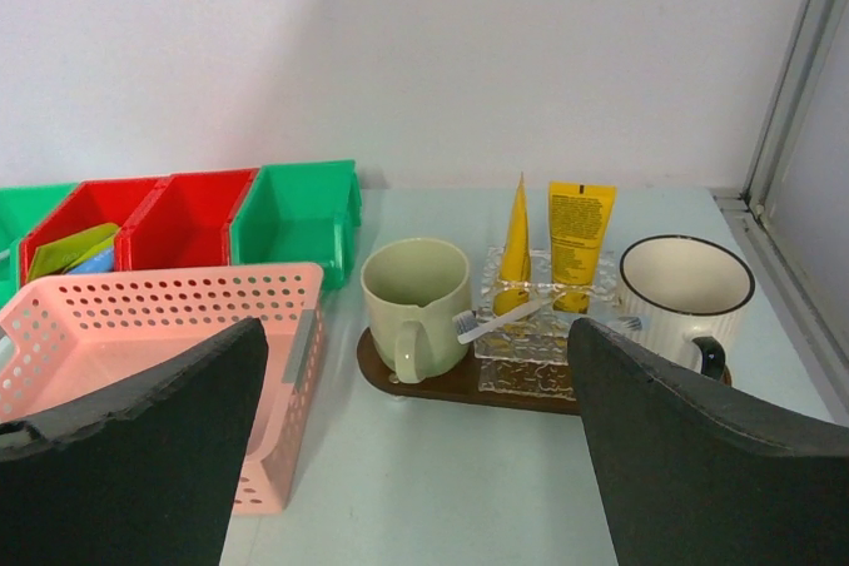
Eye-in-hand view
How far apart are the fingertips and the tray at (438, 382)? 30.9 centimeters.
